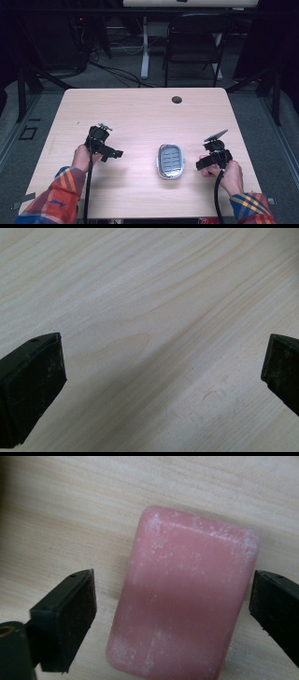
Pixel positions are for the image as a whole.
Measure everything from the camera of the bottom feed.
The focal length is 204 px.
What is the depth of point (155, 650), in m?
0.087
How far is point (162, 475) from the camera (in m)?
0.111
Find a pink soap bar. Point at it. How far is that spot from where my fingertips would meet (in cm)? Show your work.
Where the fingertips would meet: pixel (170, 579), depth: about 11.2 cm
Pink soap bar: pixel (181, 596), depth: about 8.5 cm
Forward = object depth - fingertip depth = 8.5 - 11.2 = -2.7 cm
Right of the fingertips: about 0.2 cm
Down from the fingertips: about 0.5 cm
Distance = sqrt(forward^2 + right^2 + down^2) = sqrt((-2.7)^2 + 0.2^2 + 0.5^2) = 2.8 cm
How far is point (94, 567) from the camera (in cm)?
11.7
